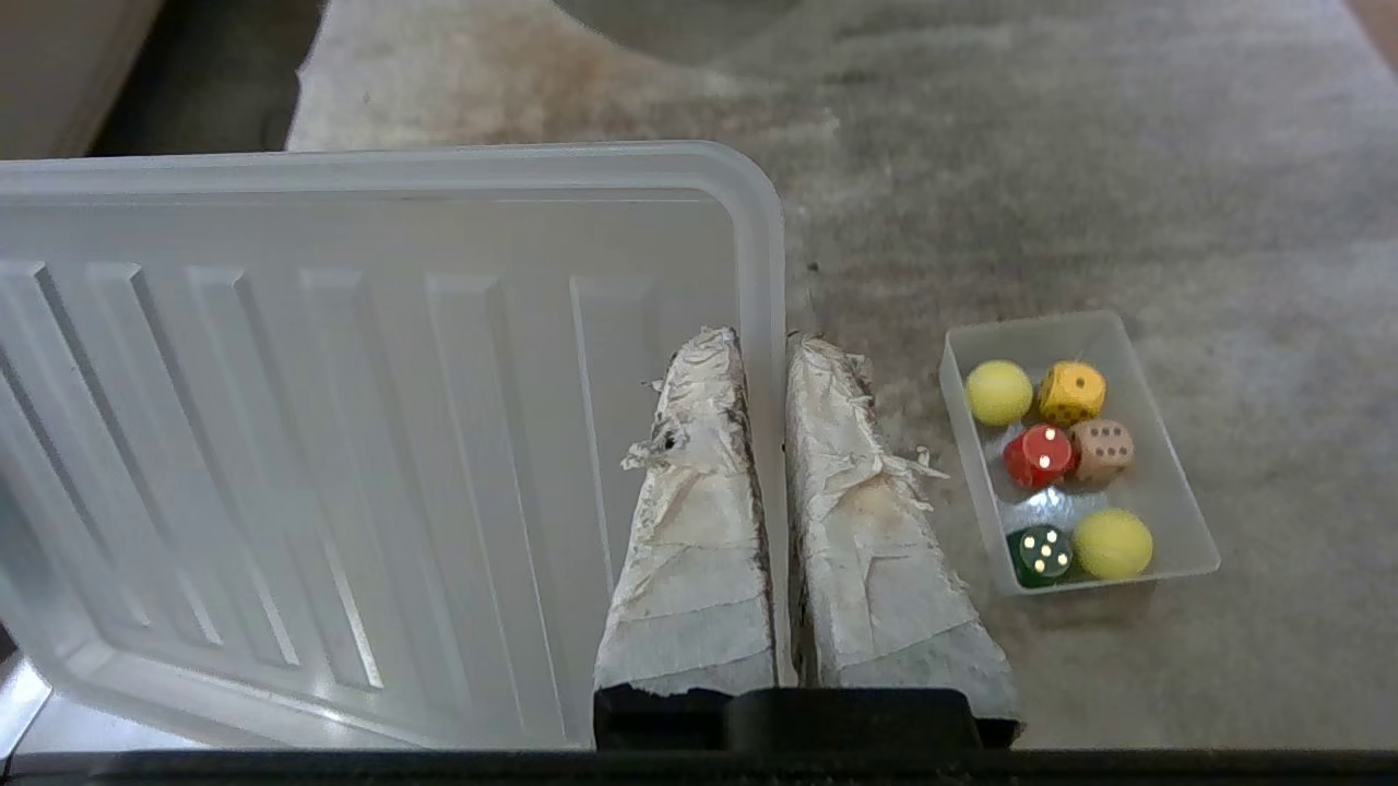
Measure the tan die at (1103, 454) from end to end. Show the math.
Real size ~ 5.9 cm
Endpoints: (1100, 418), (1106, 478)
Apparent size = sqrt((1106 - 1100)**2 + (478 - 418)**2) = 60 px
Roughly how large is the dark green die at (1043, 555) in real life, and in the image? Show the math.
Real size ~ 5.3 cm
Endpoints: (1034, 525), (1052, 583)
Apparent size = sqrt((1052 - 1034)**2 + (583 - 525)**2) = 61 px
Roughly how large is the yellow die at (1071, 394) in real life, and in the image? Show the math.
Real size ~ 6.9 cm
Endpoints: (1061, 426), (1083, 361)
Apparent size = sqrt((1083 - 1061)**2 + (426 - 361)**2) = 69 px
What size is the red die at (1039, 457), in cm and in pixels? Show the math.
Real size ~ 6.5 cm
Endpoints: (1011, 476), (1069, 438)
Apparent size = sqrt((1069 - 1011)**2 + (476 - 438)**2) = 69 px
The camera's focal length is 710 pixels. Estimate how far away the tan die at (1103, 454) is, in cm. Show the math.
Depth = focal length * real size / apparent size = 710 * 5.9 / 60 = 69.8 cm
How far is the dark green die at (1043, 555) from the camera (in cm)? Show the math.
Depth = focal length * real size / apparent size = 710 * 5.3 / 61 = 61.7 cm
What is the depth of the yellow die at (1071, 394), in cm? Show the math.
Depth = focal length * real size / apparent size = 710 * 6.9 / 69 = 71.0 cm
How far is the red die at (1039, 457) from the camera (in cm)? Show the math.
Depth = focal length * real size / apparent size = 710 * 6.5 / 69 = 66.9 cm
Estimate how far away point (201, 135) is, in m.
1.034
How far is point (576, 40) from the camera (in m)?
1.074
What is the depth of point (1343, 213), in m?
0.848
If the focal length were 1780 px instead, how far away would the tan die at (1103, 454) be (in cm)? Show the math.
Depth = focal length * real size / apparent size = 1780 * 5.9 / 60 = 175.0 cm
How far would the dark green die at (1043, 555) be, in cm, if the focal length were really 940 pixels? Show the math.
Depth = focal length * real size / apparent size = 940 * 5.3 / 61 = 81.7 cm
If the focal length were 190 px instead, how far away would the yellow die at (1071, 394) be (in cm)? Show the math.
Depth = focal length * real size / apparent size = 190 * 6.9 / 69 = 19.0 cm
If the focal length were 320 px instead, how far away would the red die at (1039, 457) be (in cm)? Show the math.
Depth = focal length * real size / apparent size = 320 * 6.5 / 69 = 30.1 cm
